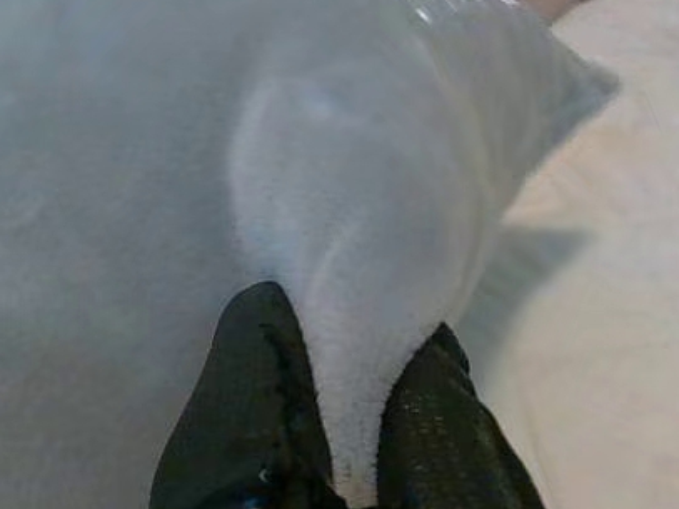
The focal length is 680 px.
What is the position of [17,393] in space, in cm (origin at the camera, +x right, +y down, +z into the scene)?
(-4.4, 1.9, 8.8)

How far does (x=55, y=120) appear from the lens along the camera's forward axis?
116mm

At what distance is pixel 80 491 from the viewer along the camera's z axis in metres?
0.086

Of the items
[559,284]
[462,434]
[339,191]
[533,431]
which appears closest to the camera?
[462,434]

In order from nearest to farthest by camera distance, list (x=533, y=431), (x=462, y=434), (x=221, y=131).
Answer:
(x=462, y=434)
(x=221, y=131)
(x=533, y=431)

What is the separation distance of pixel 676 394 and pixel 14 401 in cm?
29.1

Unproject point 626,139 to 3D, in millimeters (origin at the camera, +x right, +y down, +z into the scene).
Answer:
(196, -79, 489)

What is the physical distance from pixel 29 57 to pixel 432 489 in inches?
4.31

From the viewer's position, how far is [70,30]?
0.129 metres

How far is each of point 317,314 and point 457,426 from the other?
0.067ft

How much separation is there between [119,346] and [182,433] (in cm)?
3.3

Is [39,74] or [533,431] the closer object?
[39,74]

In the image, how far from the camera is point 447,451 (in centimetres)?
6.6

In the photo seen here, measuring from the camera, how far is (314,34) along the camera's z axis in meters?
0.145

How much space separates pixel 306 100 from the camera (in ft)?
0.389

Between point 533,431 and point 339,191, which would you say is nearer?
point 339,191

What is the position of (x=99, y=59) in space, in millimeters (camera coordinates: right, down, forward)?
(-46, -37, 125)

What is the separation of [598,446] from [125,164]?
0.799 ft

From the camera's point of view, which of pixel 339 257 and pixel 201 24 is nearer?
pixel 339 257

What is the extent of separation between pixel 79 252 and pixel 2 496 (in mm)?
37

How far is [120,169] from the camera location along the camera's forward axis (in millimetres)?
112

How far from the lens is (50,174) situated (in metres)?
0.110

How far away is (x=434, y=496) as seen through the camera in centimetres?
6.3
